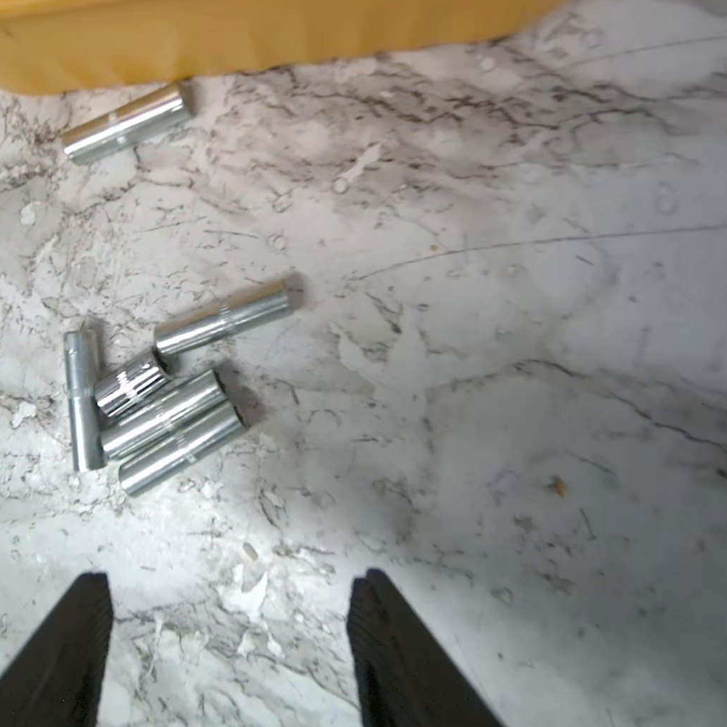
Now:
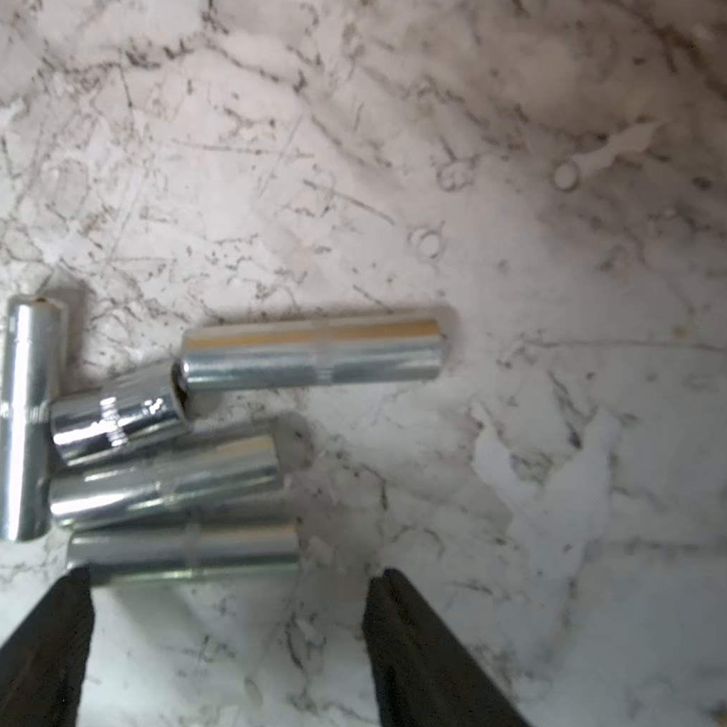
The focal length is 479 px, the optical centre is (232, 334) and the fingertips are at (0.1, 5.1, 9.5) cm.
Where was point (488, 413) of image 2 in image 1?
[340, 328]
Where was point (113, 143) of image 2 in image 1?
[104, 242]
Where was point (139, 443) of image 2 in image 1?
[143, 393]
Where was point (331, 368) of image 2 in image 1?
[234, 322]
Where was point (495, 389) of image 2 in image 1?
[339, 312]
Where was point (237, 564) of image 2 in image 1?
[211, 453]
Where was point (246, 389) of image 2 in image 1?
[194, 348]
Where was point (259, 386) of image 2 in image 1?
[200, 345]
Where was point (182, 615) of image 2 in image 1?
[195, 508]
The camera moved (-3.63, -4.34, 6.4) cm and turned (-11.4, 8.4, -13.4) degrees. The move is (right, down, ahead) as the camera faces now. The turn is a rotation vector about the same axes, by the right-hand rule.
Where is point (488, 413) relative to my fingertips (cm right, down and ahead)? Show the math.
Match in image 1: (340, 328)
Lens distortion: small
Without the rotation = (340, 328) rotated by (11.4, -8.4, 13.4) degrees = (279, 250)
Parallax in x = 279 − 488 = -209 px
Pixels from centre = 279 − 232 = 47 px
Depth = (focal length × move right − pixels from centre × move ahead) ÷ parallax = (479 × (-3.63) − 47 × 6.4) ÷ (-209) = (-1738.77 − 300.8) ÷ (-209) = -2039.57 ÷ (-209) = 9.8 cm
Right of the camera = (x − centre x) × depth ÷ focal length = (488 − 232) × 9.8 ÷ 479 = 5.2 cm
Down from the camera = (y − centre y) × depth ÷ focal length = (413 − 334) × 9.8 ÷ 479 = 1.6 cm
From the fingertips = (right, down, depth) − fingertips = (5.2, 1.6, 9.8) − (0.1, 5.1, 9.5) = (5.1, -3.5, 0.3) cm
If I closed now, would that point be between the fingertips? no
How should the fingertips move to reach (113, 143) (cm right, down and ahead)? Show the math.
Match in image 1: (104, 242)
Lens distortion: small
Without the rotation = (104, 242) rotated by (11.4, -8.4, 13.4) degrees = (54, 91)
Parallax in x = 54 − 113 = -59 px
Pixels from centre = 54 − 232 = -178 px
Depth = (focal length × move right − pixels from centre × move ahead) ÷ parallax = (479 × (-3.63) − (-178) × 6.4) ÷ (-59) = (-1738.77 − (-1139.2)) ÷ (-59) = -599.57 ÷ (-59) = 10.2 cm
Right of the camera ≈ -2.5 cm
Down from the camera ≈ -3.8 cm
From the fingertips = (right, down, depth) − fingertips = (-2.5, -3.8, 10.2) − (0.1, 5.1, 9.5) = (-2.6, -8.9, 0.7) cm
If I closed now, would that point be between the fingertips? no
